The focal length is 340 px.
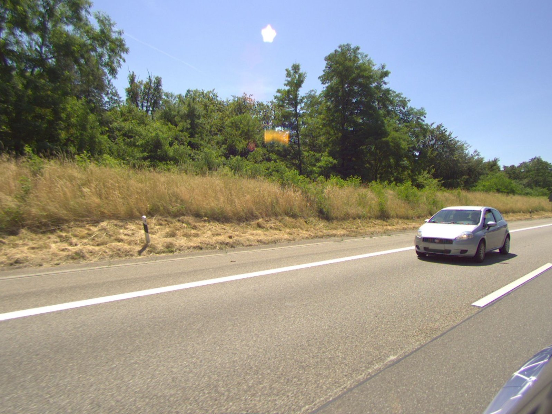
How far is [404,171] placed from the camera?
5295cm

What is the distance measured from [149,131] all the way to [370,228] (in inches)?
675

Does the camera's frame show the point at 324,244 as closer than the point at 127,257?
No

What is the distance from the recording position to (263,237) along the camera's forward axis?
42.5 ft

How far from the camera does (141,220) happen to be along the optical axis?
11339 millimetres

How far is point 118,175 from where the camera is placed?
476 inches

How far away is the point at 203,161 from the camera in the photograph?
2778 centimetres

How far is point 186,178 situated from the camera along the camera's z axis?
1451 cm

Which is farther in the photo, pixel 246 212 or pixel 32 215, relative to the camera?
pixel 246 212

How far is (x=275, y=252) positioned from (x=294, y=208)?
7166 mm

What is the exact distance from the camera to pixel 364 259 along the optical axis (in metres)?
9.34

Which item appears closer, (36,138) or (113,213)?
(113,213)

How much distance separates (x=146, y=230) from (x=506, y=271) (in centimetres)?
972

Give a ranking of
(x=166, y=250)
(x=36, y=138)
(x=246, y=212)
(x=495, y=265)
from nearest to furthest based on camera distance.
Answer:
(x=495, y=265), (x=166, y=250), (x=246, y=212), (x=36, y=138)

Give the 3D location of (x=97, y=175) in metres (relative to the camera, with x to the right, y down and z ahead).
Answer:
(-6.26, -1.05, 11.57)

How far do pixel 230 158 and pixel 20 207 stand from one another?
2264 cm

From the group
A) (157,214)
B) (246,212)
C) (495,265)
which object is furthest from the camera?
(246,212)

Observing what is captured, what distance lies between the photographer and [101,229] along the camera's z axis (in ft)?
32.8

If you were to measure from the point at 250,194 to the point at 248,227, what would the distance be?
2.60 meters

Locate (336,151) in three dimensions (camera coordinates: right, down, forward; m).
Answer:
(7.95, -7.07, 45.87)

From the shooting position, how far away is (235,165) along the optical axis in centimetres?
3100

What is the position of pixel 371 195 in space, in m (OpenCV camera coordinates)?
(6.52, -0.74, 24.27)

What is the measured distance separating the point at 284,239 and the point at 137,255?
19.8 ft
